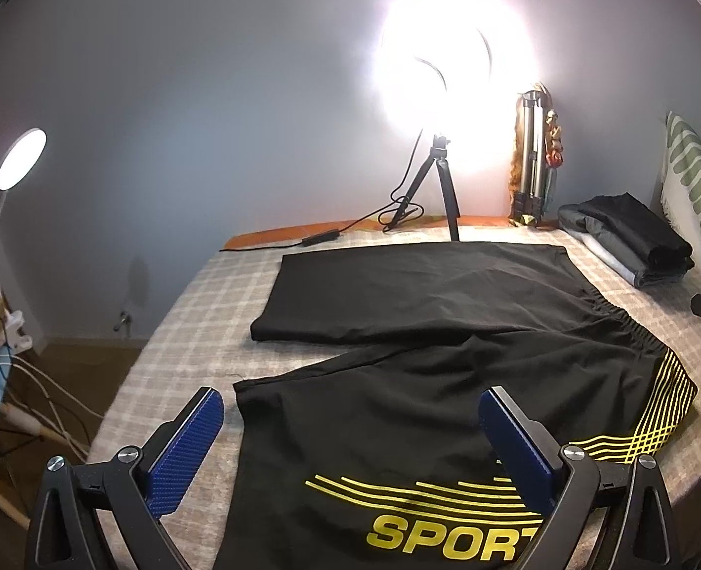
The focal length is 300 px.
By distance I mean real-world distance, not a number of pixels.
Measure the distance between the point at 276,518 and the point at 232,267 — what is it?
1.358ft

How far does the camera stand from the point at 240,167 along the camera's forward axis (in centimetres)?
57.0

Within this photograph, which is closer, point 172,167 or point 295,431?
point 295,431

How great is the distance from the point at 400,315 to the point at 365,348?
6.0 centimetres

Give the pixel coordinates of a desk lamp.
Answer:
(20,160)

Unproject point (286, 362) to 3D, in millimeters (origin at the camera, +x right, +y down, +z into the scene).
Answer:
(-63, 76, 288)

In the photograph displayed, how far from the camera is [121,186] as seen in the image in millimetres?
561

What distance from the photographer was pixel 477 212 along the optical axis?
1.986 ft

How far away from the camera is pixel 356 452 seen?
7.61 inches

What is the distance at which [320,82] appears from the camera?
0.481 meters

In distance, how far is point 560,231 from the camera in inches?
20.52

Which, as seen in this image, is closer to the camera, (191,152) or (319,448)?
(319,448)

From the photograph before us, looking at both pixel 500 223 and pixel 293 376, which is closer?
pixel 293 376

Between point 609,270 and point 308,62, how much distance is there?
2.185ft

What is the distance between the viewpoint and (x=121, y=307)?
0.750 meters

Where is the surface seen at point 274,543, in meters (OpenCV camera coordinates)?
(-0.049, 0.162, 0.136)

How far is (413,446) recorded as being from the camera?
19.4 centimetres

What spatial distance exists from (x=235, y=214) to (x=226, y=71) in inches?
12.49
